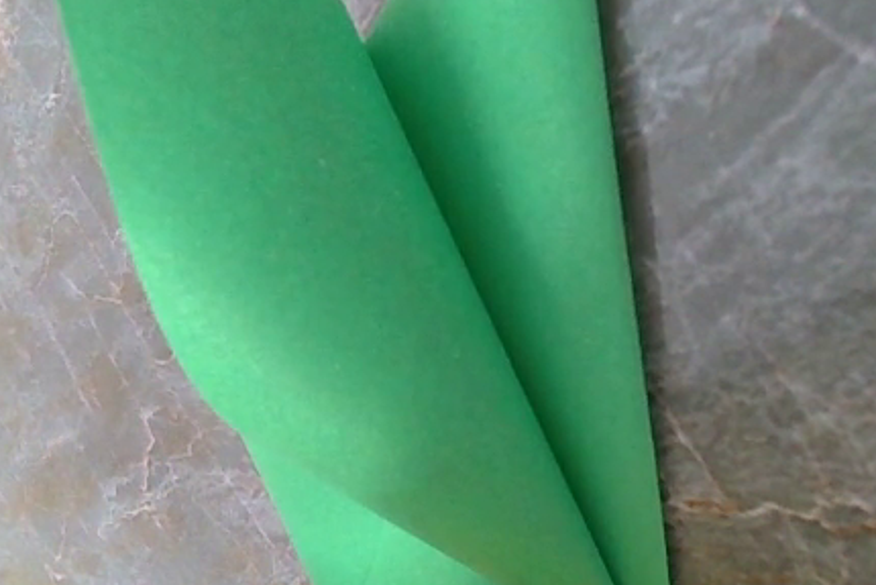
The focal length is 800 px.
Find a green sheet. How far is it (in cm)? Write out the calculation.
Location: (375, 231)
Endpoints: (159, 323), (626, 262)
Apparent size = √((626 - 159)² + (323 - 262)²) = 471 px
True size ≈ 3.8 cm
Distance from the camera = focal length × true size / apparent size = 800 × 3.8 / 471 = 6.5 cm
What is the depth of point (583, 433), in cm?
7.3
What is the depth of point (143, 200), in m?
0.06
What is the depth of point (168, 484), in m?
0.14
